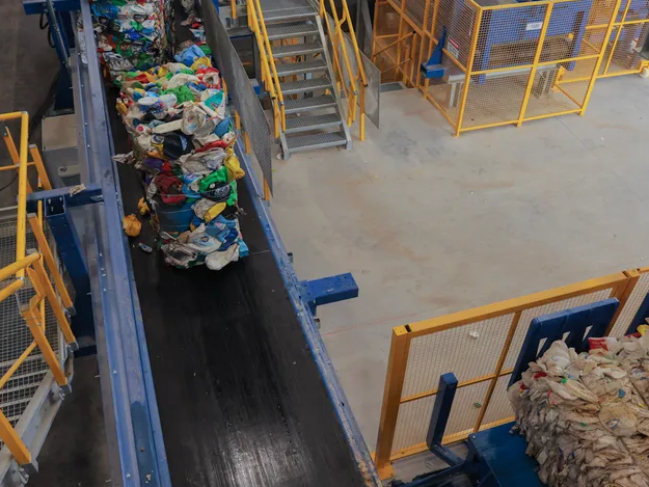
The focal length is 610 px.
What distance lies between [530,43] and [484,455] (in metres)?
6.63

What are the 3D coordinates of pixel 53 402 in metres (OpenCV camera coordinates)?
(-1.64, 0.98, 4.22)

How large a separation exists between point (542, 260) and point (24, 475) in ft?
19.6

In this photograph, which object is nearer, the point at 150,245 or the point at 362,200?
the point at 150,245

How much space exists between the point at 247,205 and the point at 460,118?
164 inches

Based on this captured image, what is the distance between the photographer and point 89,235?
495 centimetres

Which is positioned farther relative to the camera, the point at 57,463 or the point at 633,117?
the point at 633,117

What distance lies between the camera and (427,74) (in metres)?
9.27

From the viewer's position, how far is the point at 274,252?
605 cm

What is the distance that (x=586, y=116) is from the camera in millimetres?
9736

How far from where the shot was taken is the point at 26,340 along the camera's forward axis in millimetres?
5076

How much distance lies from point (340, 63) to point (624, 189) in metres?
4.83

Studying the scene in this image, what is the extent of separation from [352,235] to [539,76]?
4841 mm

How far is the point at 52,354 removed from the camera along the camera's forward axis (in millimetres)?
3767

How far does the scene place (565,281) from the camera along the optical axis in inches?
286

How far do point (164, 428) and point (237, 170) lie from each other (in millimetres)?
2073

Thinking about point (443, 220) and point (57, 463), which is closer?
point (57, 463)

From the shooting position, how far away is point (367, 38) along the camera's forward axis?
35.4 feet

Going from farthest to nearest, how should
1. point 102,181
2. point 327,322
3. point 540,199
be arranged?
point 540,199 > point 327,322 > point 102,181

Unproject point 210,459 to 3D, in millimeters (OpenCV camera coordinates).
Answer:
(-793, 1570, 4762)

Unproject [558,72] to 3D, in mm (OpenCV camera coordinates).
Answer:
(4040, -2974, 9935)

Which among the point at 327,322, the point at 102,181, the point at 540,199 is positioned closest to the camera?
the point at 102,181

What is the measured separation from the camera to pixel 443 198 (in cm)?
840
